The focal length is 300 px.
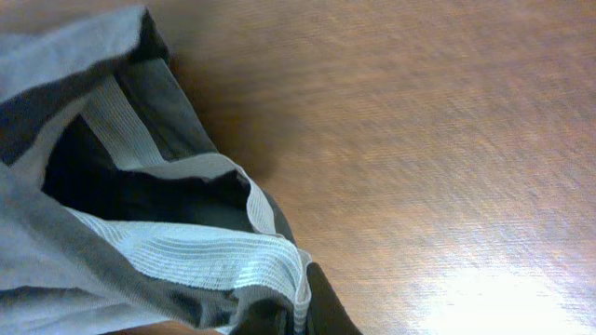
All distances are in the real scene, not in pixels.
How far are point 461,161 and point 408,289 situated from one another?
0.074m

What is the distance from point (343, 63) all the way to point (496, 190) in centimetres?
10.6

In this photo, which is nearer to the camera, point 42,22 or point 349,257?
point 349,257

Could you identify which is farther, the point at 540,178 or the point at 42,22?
the point at 42,22

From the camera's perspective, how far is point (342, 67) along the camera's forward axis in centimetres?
17.3

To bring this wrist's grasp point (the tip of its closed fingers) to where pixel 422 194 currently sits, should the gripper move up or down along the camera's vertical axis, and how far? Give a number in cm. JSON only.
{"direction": "up", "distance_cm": 2.0}

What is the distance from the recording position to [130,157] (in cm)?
17.7

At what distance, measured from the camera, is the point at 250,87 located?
18.4 centimetres

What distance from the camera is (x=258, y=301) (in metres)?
0.067

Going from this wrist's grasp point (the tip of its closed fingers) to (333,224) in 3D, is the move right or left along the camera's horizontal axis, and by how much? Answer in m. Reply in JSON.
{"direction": "right", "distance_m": 0.022}

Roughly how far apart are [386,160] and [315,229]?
0.183 ft

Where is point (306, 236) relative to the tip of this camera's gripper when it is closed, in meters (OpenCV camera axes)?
(0.007, 0.006, 0.080)

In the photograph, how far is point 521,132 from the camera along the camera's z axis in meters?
0.153

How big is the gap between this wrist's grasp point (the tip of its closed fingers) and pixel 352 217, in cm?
8.2

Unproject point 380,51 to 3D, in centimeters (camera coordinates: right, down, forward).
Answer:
(4.8, -6.4, 16.9)

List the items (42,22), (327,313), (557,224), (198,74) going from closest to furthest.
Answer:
(327,313) < (557,224) < (198,74) < (42,22)

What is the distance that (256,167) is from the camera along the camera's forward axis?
18.2 cm

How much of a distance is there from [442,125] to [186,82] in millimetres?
155

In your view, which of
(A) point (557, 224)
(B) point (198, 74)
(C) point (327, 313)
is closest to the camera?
(C) point (327, 313)

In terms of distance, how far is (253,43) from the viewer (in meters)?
0.184

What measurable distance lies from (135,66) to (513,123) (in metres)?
0.211

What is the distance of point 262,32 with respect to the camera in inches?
7.21

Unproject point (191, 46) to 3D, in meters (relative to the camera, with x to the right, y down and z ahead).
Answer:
(-0.067, -0.077, 0.193)

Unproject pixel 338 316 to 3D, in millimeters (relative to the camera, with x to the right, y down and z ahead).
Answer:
(9, 30, 61)

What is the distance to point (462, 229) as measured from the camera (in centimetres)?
15.7

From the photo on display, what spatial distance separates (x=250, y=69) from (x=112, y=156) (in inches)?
3.81
